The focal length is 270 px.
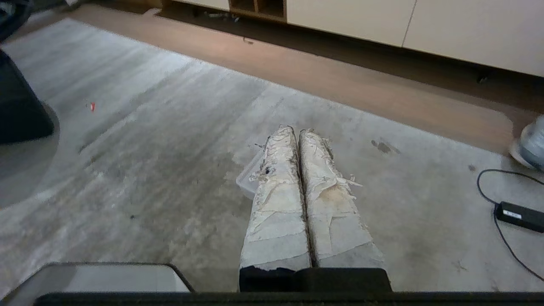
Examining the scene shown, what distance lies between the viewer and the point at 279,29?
1.60 m

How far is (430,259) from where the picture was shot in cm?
70.2

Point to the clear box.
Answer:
(249, 178)

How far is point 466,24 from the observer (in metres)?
1.01

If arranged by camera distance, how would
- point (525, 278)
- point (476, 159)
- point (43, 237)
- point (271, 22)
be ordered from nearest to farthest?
point (525, 278) → point (43, 237) → point (476, 159) → point (271, 22)

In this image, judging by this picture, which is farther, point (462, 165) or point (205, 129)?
point (205, 129)

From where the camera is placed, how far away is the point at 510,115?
1.03 metres

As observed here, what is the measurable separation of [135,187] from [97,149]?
0.27 m

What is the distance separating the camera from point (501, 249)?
715 millimetres

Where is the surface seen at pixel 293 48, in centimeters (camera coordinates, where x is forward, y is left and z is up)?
(144.0, -11.1, 56.5)

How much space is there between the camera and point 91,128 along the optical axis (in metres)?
1.10

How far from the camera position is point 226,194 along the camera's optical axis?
85.8 cm

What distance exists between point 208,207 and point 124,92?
77.9cm

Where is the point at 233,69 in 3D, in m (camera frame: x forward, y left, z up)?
(1.339, 0.193, 0.420)

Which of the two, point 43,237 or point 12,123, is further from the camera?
point 12,123

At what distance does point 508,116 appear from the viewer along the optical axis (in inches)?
40.56

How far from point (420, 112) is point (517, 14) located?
42.8cm

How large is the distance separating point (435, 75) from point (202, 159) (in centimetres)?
107.9
